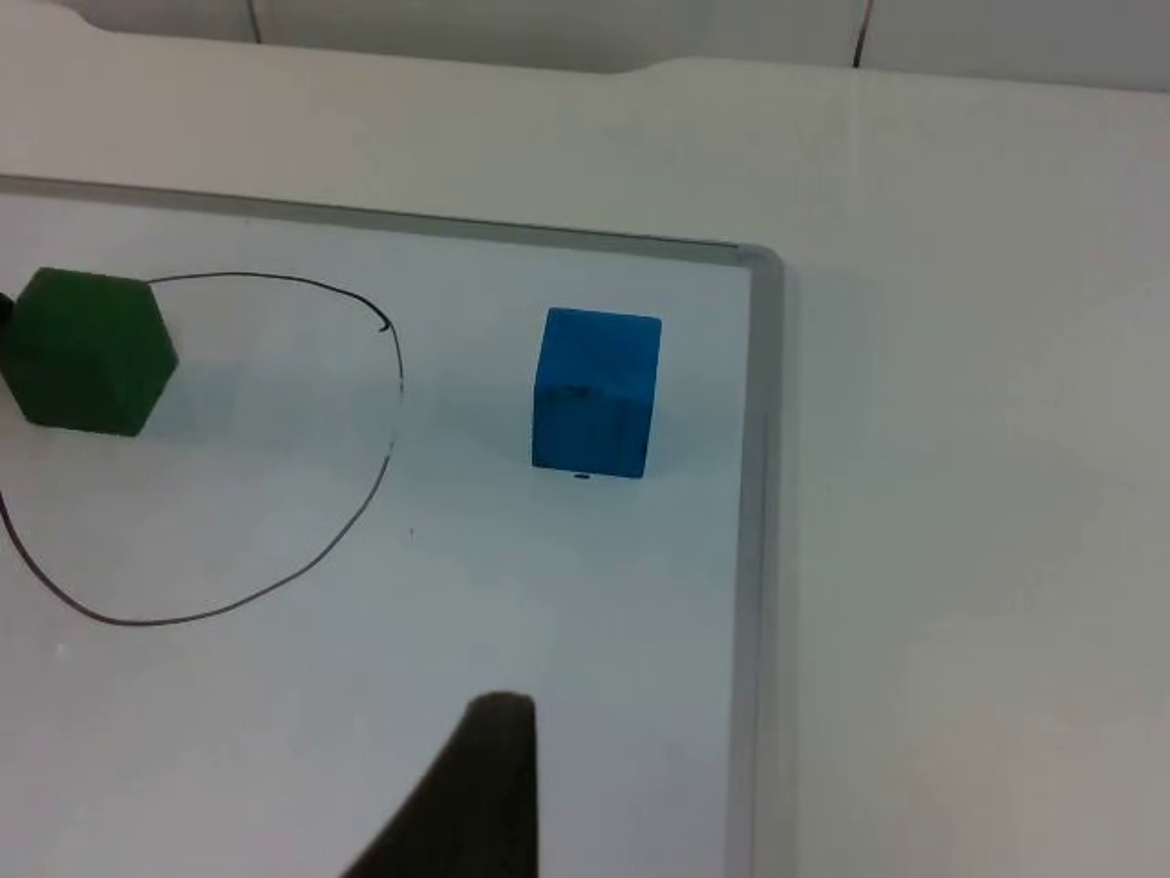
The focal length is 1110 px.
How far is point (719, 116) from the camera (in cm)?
67.1
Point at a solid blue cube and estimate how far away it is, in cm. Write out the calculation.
Position in the image: (596, 392)
Edges: (585, 477), (603, 313)
Apparent size = sqrt((603 - 585)^2 + (477 - 313)^2) = 165 px
True size ≈ 7.1 cm
Depth = focal length * true size / apparent size = 1110 * 7.1 / 165 = 47.8 cm
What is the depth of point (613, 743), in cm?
40.0
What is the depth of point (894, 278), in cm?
57.5
